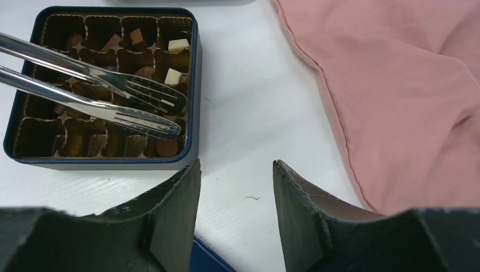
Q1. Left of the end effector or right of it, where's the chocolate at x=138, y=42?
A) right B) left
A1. B

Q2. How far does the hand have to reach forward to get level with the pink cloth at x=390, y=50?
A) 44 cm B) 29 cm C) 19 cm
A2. C

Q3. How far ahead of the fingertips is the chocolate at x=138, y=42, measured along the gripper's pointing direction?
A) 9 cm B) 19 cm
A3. B

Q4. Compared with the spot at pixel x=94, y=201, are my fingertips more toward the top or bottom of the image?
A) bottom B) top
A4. B

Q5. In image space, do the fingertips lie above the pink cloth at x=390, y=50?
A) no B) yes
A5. A

